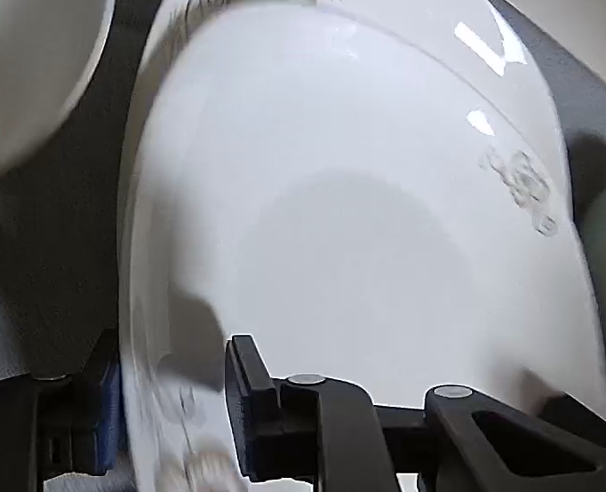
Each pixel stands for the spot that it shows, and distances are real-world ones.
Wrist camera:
range the spot at pixel column 0, row 96 to the spot at pixel column 349, row 437 = 11.2cm
foreground pick, the spot at pixel column 26, row 438 vs the spot at pixel column 0, row 96 = the spot at pixel column 26, row 438
the spot at pixel column 465, row 223 depth (from camera) = 24.0cm
further back: the spot at pixel column 74, row 389 or the spot at pixel column 286, row 128 = the spot at pixel column 286, row 128
the spot at pixel column 3, row 418 camera distance = 8.4cm
the spot at pixel column 349, row 437 distance from lens = 8.9cm
